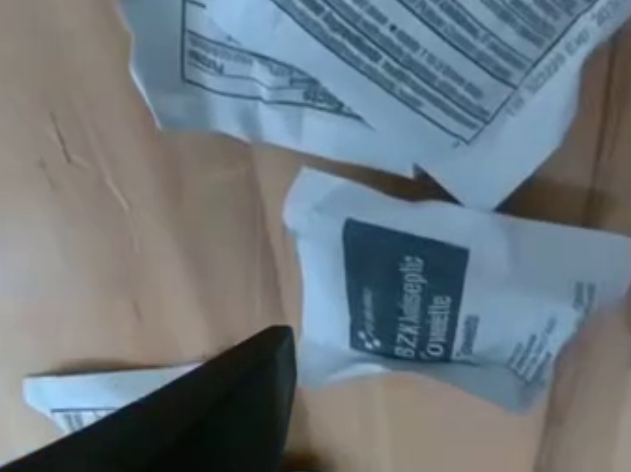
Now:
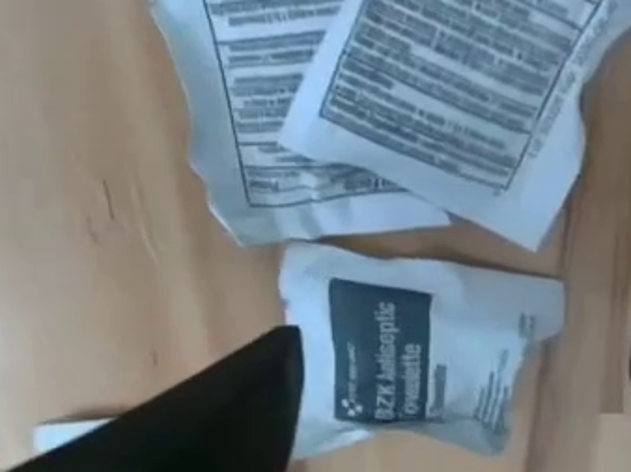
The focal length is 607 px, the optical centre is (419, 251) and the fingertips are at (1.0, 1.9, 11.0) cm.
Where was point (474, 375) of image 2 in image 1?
[511, 332]
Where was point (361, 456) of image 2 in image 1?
[373, 402]
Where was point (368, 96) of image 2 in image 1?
out of view
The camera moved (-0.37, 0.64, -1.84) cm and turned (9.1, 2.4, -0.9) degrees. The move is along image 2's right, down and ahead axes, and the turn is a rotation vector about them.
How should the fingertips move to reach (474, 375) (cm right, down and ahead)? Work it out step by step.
In image 1: (511, 332)
Lens distortion: small
With the camera's turn undone = (511, 332) rotated by (-9.1, -2.4, 0.9) degrees = (486, 434)
Parallax in y = 434 − 375 = 59 px
Pixels from centre = 434 − 251 = 183 px
Depth = (focal length × move down − pixels from centre × move ahead) / parallax = (607 × 0.64 − 183 × (-1.84)) / 59 = (388.48 − (-336.72)) / 59 = 725.2 / 59 = 12.3 cm
Right of the camera = (x − centre x) × depth / focal length = (474 − 419) × 12.3 / 607 = 1.1 cm
Down from the camera = (y − centre y) × depth / focal length = (375 − 251) × 12.3 / 607 = 2.5 cm
From the fingertips = (right, down, depth) − fingertips = (1.1, 2.5, 12.3) − (1.0, 1.9, 11.0) = (0.1, 0.6, 1.3) cm
Is that point where the fingertips would close? maybe
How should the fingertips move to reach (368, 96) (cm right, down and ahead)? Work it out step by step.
In image 1: out of view, so can't triangulate
Depth by eye ≈ 9.8 cm
Right of the camera = (x − centre x) × depth / focal length = (368 − 419) × 9.8 / 607 = -0.8 cm
Down from the camera = (y − centre y) × depth / focal length = (96 − 251) × 9.8 / 607 = -2.5 cm
From the fingertips = (right, down, depth) − fingertips = (-0.8, -2.5, 9.8) − (1.0, 1.9, 11.0) = (-1.8, -4.4, -1.2) cm
Is that point where the fingertips would close? no
